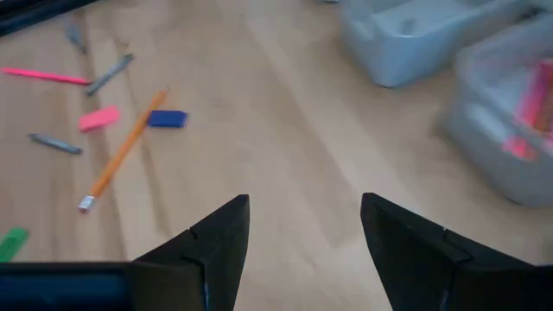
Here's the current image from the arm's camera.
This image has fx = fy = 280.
- Would a person facing the camera need to reach to their right to get the grey crayon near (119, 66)?
= yes
- To swap the places of the green eraser and the grey crayon, which way in the image must the grey crayon move, left or right?
= left
- Relative to the green eraser, does the gripper go toward or away from it when sliding slightly right in the camera's view?
= away from
- Viewing this photo on a small screen that starts at the top and scrolls down, which of the grey crayon or the green eraser comes into view last?
= the green eraser
